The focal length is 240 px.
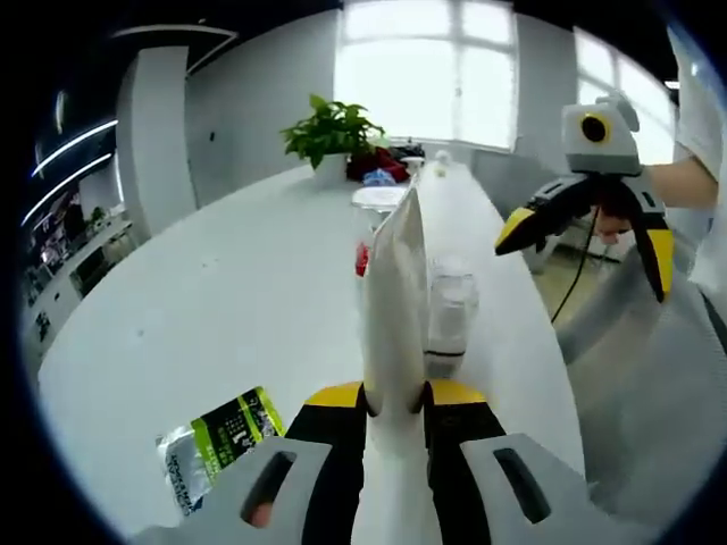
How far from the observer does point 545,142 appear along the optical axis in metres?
1.569

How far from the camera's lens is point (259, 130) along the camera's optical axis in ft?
6.382

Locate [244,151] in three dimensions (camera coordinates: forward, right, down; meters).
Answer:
(2.081, -1.591, -1.446)

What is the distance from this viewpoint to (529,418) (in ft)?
0.552

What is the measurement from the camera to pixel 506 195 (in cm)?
125.8

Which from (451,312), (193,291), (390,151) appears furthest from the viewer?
(390,151)

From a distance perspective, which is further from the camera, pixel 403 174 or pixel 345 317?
pixel 403 174

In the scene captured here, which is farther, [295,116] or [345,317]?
[295,116]

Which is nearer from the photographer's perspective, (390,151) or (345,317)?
(345,317)

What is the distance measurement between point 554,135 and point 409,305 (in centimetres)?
249.3

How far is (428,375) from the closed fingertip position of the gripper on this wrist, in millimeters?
48

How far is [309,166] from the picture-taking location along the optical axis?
1.462m

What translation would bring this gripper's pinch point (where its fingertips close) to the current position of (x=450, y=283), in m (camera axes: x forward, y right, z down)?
(0.016, 0.041, -0.048)

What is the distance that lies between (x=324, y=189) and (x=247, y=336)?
2.345 feet

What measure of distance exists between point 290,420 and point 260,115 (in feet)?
9.213

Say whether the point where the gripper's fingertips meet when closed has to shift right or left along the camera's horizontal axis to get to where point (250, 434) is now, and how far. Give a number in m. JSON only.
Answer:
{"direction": "left", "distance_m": 0.117}

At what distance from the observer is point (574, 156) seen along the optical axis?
144mm

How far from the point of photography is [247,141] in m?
2.015

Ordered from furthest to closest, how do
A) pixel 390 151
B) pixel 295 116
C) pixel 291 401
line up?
pixel 295 116 → pixel 390 151 → pixel 291 401

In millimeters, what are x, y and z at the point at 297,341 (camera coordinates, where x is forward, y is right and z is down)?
(253, -101, 69)

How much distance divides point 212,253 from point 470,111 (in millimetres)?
2218

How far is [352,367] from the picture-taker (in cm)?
22.9

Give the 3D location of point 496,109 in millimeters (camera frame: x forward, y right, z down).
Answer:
(1588, 997, -1531)

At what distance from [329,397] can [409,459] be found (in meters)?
0.119

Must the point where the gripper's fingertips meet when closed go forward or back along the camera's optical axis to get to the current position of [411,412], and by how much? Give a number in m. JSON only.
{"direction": "back", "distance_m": 0.028}

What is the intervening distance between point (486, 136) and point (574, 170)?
2.145 metres

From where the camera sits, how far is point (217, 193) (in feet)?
7.761
